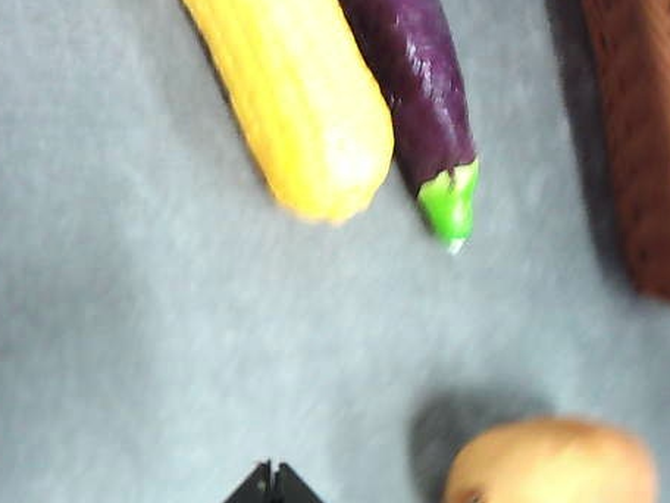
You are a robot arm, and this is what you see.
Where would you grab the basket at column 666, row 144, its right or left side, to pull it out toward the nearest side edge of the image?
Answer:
Right.
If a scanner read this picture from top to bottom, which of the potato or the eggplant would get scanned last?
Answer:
The potato.
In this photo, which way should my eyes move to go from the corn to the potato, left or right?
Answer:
Right.
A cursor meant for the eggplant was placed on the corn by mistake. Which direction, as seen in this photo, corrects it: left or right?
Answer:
Right.
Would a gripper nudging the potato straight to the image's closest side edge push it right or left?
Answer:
Right.
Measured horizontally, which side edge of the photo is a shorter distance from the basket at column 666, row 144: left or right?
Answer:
Right.
